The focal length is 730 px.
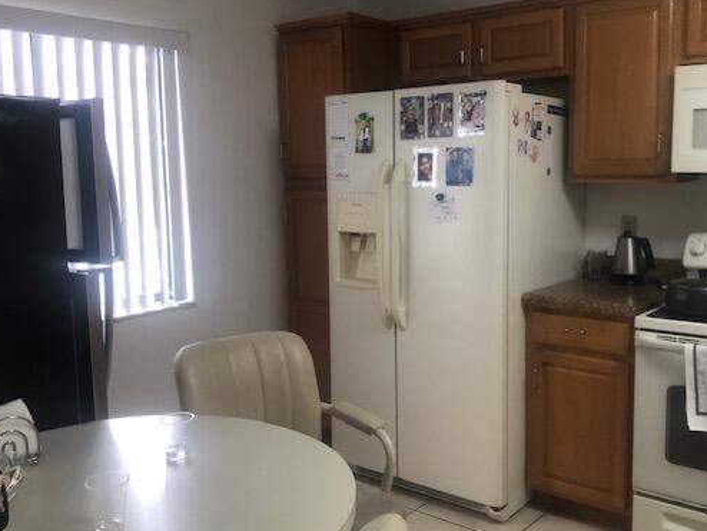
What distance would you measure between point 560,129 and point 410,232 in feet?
2.60

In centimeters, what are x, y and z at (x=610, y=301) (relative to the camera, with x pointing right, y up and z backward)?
(97, -14, -272)

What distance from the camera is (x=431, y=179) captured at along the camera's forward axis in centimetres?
288

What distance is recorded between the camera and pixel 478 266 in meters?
2.79

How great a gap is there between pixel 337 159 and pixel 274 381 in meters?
1.20

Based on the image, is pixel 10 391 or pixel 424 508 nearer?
pixel 10 391

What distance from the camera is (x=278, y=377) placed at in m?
2.35

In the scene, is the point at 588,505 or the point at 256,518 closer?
the point at 256,518

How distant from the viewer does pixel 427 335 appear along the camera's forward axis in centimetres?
298

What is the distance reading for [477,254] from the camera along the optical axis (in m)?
2.79

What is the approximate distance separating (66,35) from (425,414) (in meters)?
2.08

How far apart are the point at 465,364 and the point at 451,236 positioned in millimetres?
510

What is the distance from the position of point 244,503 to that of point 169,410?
200 centimetres

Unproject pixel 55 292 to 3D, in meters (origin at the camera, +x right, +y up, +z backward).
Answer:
(-0.95, -0.09, -2.39)

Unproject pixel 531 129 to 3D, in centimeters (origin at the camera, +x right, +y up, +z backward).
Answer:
(71, 54, -285)

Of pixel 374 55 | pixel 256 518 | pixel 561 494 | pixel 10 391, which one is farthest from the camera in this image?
pixel 374 55

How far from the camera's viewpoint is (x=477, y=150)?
2.74 metres

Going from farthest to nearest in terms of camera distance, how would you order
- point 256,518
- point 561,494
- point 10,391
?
1. point 561,494
2. point 10,391
3. point 256,518

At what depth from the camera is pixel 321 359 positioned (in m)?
3.70

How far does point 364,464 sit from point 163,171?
5.25 feet

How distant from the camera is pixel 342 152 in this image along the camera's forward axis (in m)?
3.16

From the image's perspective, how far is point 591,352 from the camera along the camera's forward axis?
2.76 metres

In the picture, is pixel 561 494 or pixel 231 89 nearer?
pixel 561 494
